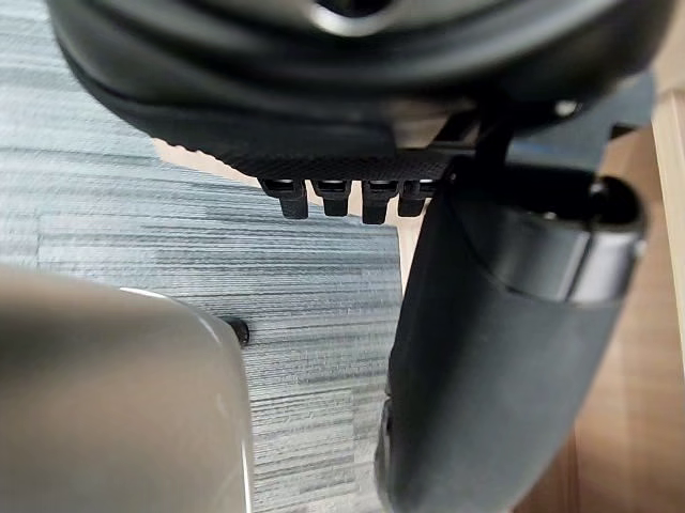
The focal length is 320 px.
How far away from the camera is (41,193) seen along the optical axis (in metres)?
0.479

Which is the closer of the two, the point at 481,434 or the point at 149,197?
the point at 481,434

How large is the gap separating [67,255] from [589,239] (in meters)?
0.648

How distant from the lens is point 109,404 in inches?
3.52

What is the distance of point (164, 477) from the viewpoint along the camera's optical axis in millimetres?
93

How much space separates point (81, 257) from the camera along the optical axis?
1.611ft

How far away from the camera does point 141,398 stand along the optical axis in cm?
9.6

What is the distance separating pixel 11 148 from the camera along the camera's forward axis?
0.469 metres

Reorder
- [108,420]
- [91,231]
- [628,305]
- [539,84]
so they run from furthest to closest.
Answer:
[91,231]
[628,305]
[108,420]
[539,84]

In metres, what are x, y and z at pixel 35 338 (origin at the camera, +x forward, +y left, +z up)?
(0.086, 0.088, -0.018)

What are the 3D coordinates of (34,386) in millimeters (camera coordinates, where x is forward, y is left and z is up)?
(109, 113, -40)

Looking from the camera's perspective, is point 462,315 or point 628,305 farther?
point 628,305

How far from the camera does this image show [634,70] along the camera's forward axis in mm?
42

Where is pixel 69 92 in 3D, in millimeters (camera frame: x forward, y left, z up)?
(502, 461, 286)

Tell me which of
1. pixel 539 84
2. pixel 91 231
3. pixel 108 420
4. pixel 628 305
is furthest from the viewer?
pixel 91 231

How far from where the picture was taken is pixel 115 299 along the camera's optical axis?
0.359ft

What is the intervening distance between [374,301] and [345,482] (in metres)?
0.336

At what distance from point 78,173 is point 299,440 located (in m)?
0.568

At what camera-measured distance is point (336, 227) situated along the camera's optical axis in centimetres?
63.1

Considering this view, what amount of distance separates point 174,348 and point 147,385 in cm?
1.5

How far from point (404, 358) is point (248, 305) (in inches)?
21.32

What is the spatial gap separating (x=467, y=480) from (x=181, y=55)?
82 millimetres

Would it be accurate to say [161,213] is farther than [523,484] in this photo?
Yes
